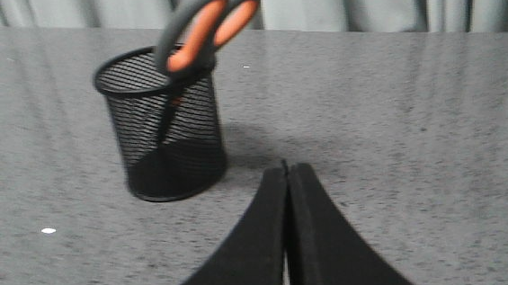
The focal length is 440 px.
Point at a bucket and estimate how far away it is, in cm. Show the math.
Pixel: (166, 129)
Edges: (114, 128), (217, 117)
Span in pixels = √((217 - 114)² + (128 - 117)²) = 104 px
True span ≈ 7.4 cm
Distance = focal length × true span / span in pixels = 440 × 7.4 / 104 = 31.3 cm
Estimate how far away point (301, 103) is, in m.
0.459
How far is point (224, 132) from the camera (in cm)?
41.9
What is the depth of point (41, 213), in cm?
33.6
